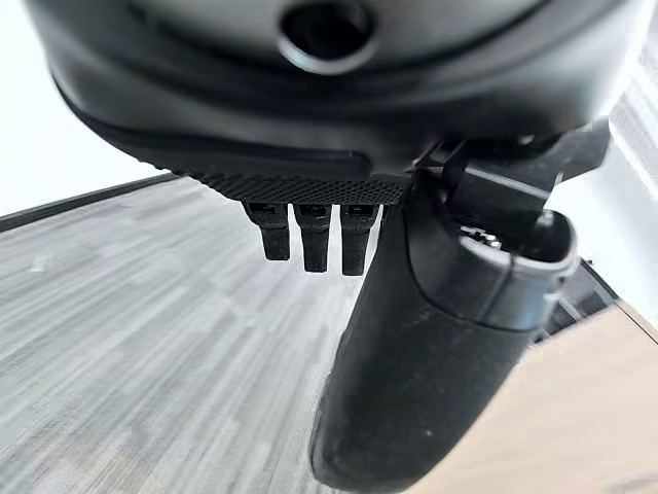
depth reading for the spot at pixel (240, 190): 0.083m
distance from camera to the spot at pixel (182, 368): 0.711m
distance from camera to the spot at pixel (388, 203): 0.081m
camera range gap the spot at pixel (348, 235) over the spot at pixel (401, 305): 0.075m
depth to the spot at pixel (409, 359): 0.073m
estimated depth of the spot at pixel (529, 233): 0.061m
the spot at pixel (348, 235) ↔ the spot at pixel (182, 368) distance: 0.724m
